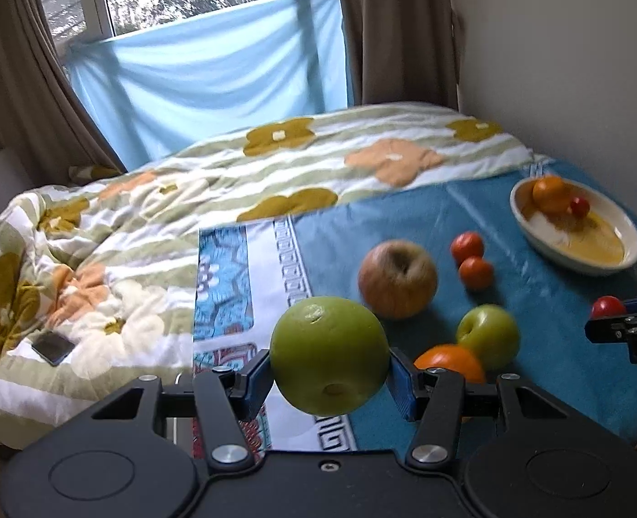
(1) Tell me the distance between the camera and the green fruit at pixel column 330, row 361. In centimetres, please. Digits only.
Solution: 11.9
(2) I'd like the distance from the camera to the point at column 270, row 109. In centimetres, please. Digits only.
Solution: 154.9
(3) How far off is the point at column 379, row 379 from whoever took this picture? In centimetres, please. Digits only.
Solution: 12.4
(4) If I'm looking through this camera, how far away is the point at column 77, row 146? In centimetres, please. Digits only.
Solution: 128.4
(5) Between the point at column 416, row 279 and the point at column 494, row 46, what's closest to the camera?
Solution: point at column 416, row 279
(6) How far does the point at column 282, row 60 lie from the point of view of this shot? In centimetres, please. Digits only.
Solution: 142.3
(7) What depth does the camera see the point at column 273, row 15 at? In centimetres, please. Digits only.
Solution: 126.8
